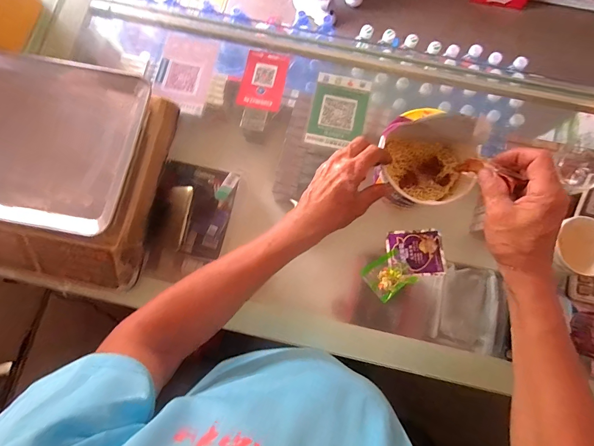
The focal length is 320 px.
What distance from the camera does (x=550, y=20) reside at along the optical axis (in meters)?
1.67

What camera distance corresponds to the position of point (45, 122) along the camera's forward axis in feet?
1.86

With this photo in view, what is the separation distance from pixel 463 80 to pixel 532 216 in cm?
69.6

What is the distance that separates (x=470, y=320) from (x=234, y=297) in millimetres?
554

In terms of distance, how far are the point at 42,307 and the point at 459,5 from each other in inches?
85.85

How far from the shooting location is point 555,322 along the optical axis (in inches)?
12.29

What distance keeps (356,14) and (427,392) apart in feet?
5.80

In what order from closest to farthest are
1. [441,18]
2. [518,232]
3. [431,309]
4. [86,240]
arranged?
[518,232]
[86,240]
[431,309]
[441,18]

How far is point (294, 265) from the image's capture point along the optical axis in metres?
0.67

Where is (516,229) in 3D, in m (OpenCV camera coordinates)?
(0.222, 0.007, 0.323)

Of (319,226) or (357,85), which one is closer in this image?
(319,226)

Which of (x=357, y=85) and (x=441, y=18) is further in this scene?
(x=441, y=18)

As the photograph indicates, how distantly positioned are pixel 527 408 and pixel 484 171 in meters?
0.25

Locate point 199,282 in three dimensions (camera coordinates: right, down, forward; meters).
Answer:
(-0.111, 0.067, 0.364)

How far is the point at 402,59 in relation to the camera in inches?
34.91

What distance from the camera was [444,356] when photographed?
0.55 meters

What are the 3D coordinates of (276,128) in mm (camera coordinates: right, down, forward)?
(-47, -221, 747)

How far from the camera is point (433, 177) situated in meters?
0.47

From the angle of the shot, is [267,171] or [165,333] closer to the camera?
[165,333]

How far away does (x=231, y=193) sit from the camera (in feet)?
2.47

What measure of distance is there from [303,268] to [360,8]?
5.149 feet

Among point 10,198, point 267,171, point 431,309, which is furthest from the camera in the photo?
point 267,171

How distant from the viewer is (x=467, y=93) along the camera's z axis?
2.872ft
